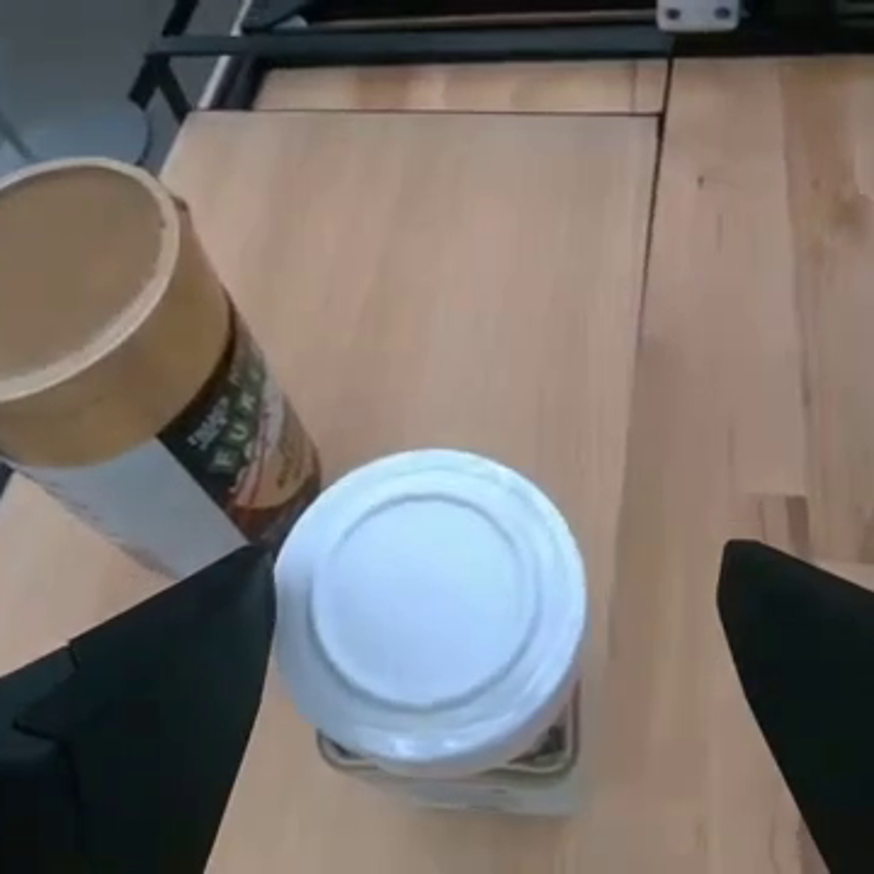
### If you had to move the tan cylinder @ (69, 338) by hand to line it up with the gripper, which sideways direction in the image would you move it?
right

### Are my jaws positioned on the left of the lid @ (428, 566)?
no

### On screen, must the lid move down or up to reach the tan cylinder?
up

